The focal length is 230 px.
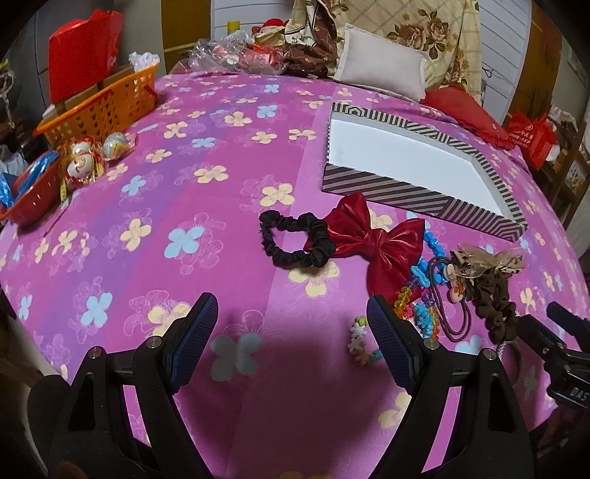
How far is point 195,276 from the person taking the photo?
174 millimetres

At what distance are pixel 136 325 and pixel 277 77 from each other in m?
0.754

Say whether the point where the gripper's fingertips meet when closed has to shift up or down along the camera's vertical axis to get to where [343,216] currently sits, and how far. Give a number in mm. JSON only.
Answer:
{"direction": "up", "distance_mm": 57}

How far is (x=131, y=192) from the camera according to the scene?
23.3cm

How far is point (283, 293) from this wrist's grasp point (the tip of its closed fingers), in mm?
42

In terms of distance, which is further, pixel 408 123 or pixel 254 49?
pixel 254 49

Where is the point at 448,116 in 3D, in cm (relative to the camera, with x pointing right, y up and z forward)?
(51.0, 40.5, 52.7)

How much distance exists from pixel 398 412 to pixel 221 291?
16.5 centimetres

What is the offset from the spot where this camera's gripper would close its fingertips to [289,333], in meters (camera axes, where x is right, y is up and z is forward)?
(-0.001, -0.031, 0.022)

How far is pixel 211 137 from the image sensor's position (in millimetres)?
316

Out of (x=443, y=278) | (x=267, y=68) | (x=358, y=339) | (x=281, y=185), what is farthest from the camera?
(x=267, y=68)

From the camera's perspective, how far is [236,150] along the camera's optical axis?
0.291 meters

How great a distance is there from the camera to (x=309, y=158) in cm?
28.8

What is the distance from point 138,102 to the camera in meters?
0.358

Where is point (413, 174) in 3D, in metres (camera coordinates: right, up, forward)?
(0.178, 0.098, 0.290)

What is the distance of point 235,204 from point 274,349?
0.147 meters

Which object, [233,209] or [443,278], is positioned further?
[233,209]

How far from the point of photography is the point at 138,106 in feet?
1.197

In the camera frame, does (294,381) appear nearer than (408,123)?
Yes

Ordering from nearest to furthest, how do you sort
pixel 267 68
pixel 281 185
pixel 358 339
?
pixel 358 339
pixel 281 185
pixel 267 68

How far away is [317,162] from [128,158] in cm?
30.0

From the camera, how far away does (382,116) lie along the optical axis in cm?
35.2

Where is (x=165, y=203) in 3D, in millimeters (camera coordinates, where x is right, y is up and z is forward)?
(-141, 42, 223)

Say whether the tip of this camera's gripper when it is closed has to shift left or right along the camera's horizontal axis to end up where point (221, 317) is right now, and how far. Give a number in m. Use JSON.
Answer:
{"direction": "left", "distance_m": 0.052}

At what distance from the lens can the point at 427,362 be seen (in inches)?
2.46

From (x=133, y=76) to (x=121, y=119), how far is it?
100 millimetres
